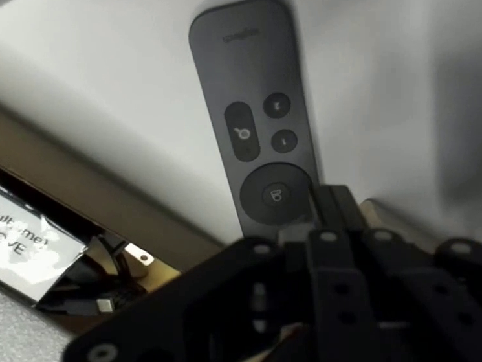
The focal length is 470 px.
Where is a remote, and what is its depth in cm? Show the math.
Pixel: (245, 68)
Edge pixels: (213, 131), (306, 105)
Apparent span = sqrt((306 - 213)**2 + (131 - 105)**2) = 97 px
Real span ~ 4.7 cm
Depth = focal length * real span / apparent span = 470 * 4.7 / 97 = 22.8 cm
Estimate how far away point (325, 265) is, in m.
0.110
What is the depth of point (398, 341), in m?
0.091
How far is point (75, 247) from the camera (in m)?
0.214
